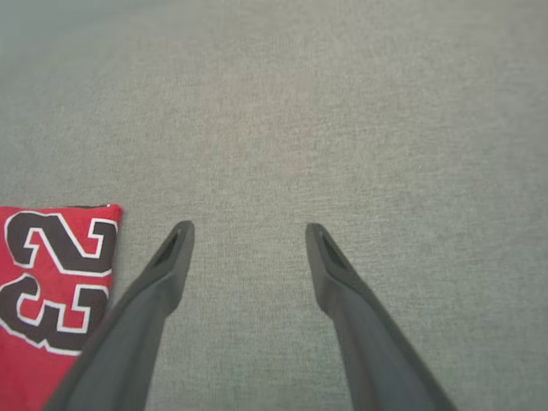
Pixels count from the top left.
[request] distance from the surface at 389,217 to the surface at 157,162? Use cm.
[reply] 17.1
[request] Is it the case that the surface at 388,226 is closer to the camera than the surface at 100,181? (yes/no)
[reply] yes
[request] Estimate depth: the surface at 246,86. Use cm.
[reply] 23.8
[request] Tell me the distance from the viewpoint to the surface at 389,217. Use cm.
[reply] 17.9
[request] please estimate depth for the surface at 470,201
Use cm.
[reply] 17.8
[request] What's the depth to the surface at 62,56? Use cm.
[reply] 32.0
